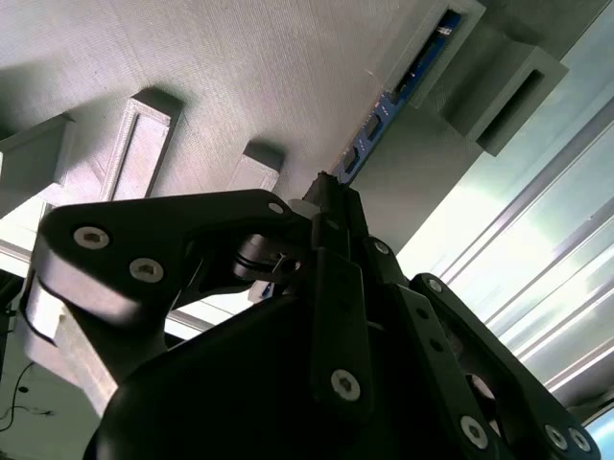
### what is distance of the surface at (144, 186) to the camera
Somewhere near 165 millimetres.

### Say the depth of the grey fixture tray at (240, 77).
Somewhere near 148 millimetres.

### Estimate, in the real 3D scene, the distance from the grey fixture tray at (240, 77) to the surface at (599, 296).
My estimate is 222 millimetres.

### Which is farther from the spot the photo was taken from, the surface at (467, 390) or the surface at (478, 67)?
The surface at (478, 67) is more distant.

### Estimate depth: the surface at (295, 196).
About 176 millimetres.

### How far is the surface at (124, 337) from me, looking through this camera?
Around 71 millimetres.

### Could you estimate how far the surface at (599, 296) is from the camera?
210 millimetres from the camera.

### what depth is the surface at (209, 82) at
I'd say 149 millimetres.

